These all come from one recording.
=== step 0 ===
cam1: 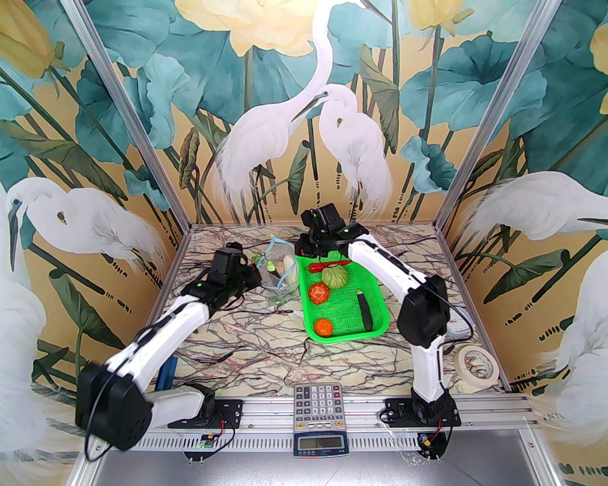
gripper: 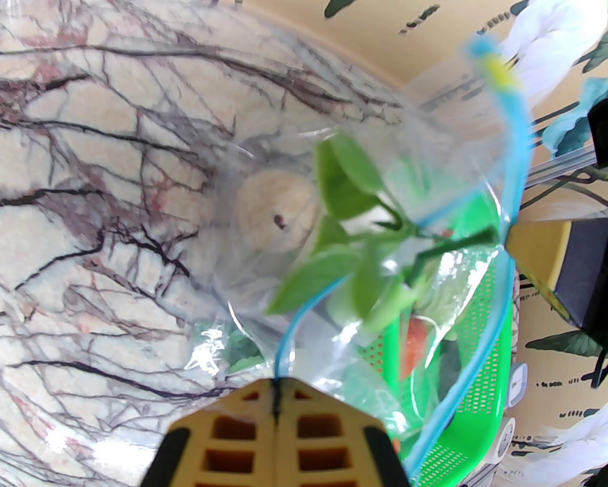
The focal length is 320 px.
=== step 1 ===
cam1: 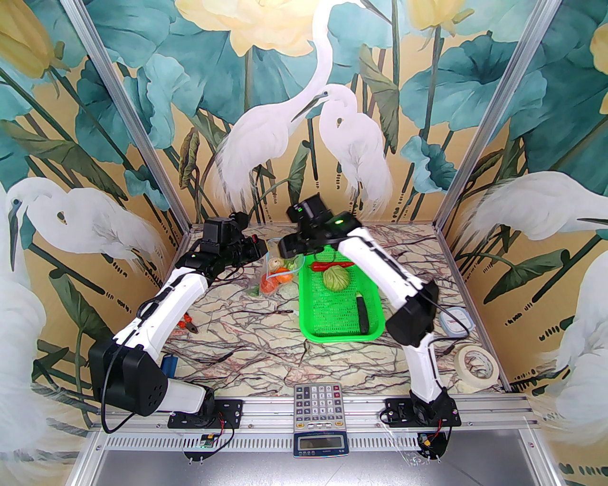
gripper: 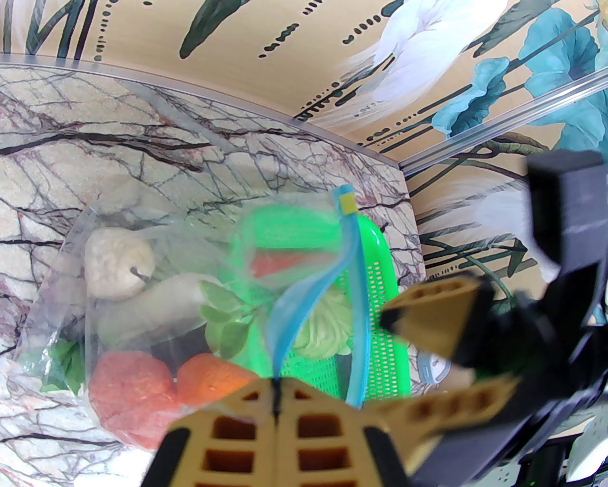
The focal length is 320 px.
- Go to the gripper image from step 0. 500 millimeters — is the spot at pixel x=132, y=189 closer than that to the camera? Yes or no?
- yes
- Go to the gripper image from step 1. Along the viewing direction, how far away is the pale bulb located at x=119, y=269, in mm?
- I'd say 230 millimeters.
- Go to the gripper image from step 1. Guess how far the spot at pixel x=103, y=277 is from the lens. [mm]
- About 229 millimeters.
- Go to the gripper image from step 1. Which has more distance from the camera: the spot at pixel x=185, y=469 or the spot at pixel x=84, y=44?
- The more distant is the spot at pixel x=84, y=44.
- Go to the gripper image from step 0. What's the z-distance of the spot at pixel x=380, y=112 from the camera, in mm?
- 415 millimeters or so.
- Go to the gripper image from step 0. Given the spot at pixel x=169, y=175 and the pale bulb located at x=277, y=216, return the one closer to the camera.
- The spot at pixel x=169, y=175, by the look of it.
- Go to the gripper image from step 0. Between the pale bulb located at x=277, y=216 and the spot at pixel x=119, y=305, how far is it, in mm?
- It's about 164 millimeters.
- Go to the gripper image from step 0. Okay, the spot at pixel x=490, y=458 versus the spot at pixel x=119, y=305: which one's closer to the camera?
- Closer: the spot at pixel x=119, y=305
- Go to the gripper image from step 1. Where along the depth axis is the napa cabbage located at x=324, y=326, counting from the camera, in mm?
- Roughly 348 millimeters from the viewpoint.
